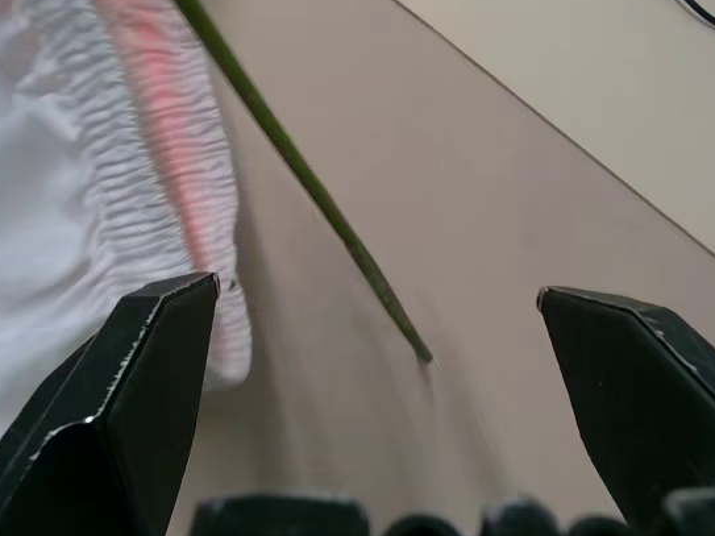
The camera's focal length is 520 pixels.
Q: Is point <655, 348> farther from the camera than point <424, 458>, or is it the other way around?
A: point <424, 458>
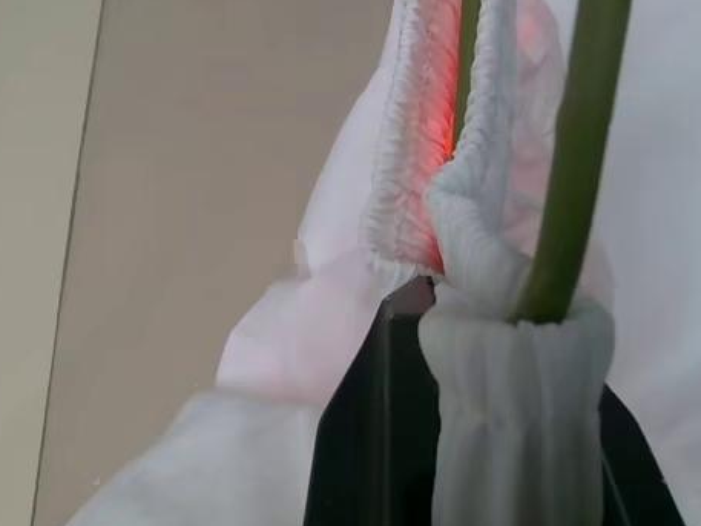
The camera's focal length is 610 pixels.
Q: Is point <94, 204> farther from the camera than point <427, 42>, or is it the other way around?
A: point <94, 204>
